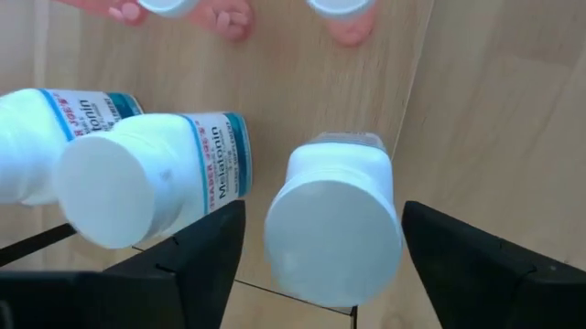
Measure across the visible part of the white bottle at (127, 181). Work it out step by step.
Real size ≈ 8.4 cm
Opposite edges: (59, 201), (249, 148)
Size in pixels = √((249 − 59)² + (201 − 148)²) = 197 px
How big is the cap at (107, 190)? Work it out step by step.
Real size ≈ 4.0 cm
Opposite edges: (62, 206), (173, 169)
Size in pixels = √((173 − 62)² + (206 − 169)²) = 117 px
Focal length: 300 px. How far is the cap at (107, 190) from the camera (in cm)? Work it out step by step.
Depth = focal length × real size ÷ size in pixels = 300 × 4.0 ÷ 117 = 10.3 cm
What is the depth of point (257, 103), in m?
0.165
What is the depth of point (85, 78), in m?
0.187
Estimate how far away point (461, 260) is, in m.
0.072
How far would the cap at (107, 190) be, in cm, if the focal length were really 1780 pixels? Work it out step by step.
Depth = focal length × real size ÷ size in pixels = 1780 × 4.0 ÷ 117 = 60.9 cm
